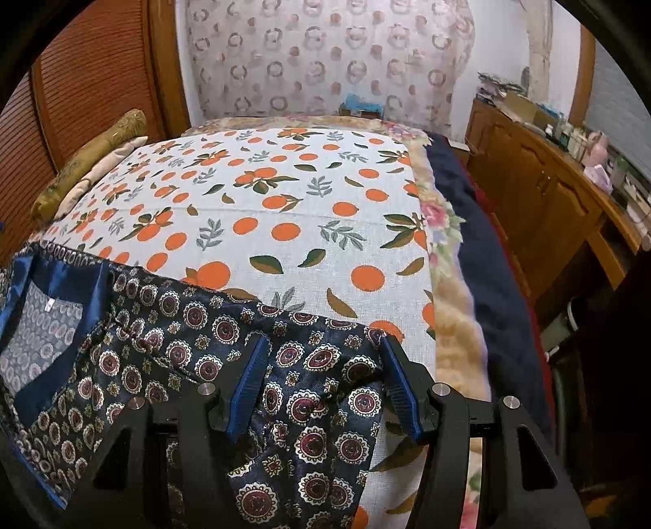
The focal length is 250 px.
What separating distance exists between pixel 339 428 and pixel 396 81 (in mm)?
2037

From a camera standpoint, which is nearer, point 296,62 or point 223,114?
point 296,62

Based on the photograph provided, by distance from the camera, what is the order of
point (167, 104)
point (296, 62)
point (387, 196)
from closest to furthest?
point (387, 196)
point (167, 104)
point (296, 62)

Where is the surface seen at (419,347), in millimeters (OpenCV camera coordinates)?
(54, 38, 132)

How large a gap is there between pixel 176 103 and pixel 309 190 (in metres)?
2.204

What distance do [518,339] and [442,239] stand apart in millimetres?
289

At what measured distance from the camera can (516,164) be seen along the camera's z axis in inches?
38.97

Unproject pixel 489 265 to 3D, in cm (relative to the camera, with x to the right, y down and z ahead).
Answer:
(37.0, -3.4, 47.7)

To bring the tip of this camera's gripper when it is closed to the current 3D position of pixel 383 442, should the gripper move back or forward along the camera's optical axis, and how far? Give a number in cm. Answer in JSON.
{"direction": "back", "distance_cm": 3.1}

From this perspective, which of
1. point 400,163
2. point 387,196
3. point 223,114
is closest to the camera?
point 387,196

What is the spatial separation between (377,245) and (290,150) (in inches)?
7.43

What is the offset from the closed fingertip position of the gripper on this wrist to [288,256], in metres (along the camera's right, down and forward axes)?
(-0.025, -0.053, 0.044)

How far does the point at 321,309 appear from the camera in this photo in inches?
5.78

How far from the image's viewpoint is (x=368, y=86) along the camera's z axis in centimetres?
143.9

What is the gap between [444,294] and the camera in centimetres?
45.1

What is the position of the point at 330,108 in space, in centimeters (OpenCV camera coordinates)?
(5.8, -131.1, 161.6)

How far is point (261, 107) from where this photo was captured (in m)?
1.648

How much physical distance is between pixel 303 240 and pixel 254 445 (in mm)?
138

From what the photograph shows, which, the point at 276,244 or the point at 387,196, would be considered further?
the point at 387,196

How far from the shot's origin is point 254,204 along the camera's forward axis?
0.695ft

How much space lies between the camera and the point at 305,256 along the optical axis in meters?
0.172

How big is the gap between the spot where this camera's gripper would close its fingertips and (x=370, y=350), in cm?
2.8

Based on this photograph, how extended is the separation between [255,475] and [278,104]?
2.151 meters

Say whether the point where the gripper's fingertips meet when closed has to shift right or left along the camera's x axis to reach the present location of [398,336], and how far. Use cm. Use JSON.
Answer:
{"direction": "right", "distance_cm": 4.1}

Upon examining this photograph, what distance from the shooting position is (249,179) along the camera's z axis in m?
0.241

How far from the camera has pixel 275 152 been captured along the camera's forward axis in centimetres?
28.2

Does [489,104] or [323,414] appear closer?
[323,414]
